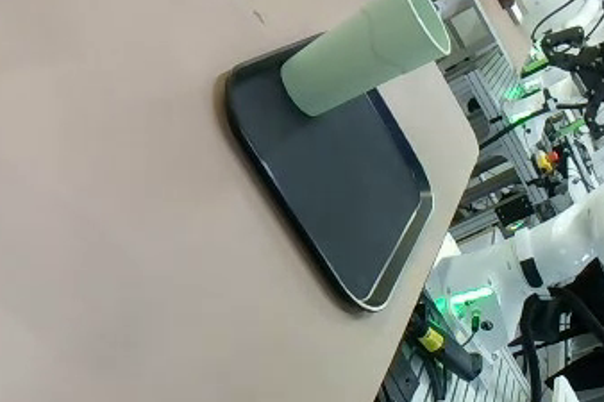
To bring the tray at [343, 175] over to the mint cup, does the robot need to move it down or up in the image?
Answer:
up
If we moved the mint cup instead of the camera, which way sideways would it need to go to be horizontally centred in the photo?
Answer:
left
